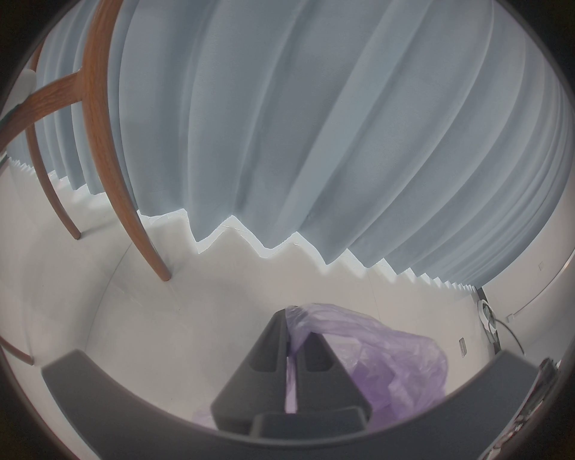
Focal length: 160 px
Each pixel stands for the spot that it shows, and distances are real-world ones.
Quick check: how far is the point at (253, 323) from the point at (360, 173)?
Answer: approximately 0.435 meters
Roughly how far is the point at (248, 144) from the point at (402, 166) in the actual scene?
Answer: approximately 0.335 meters
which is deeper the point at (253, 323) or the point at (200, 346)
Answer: the point at (253, 323)
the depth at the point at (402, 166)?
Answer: approximately 0.262 meters
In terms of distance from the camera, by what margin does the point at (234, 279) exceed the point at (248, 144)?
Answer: approximately 0.073 meters
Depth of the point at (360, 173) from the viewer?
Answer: approximately 0.328 meters
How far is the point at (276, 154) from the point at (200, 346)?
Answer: approximately 0.437 meters
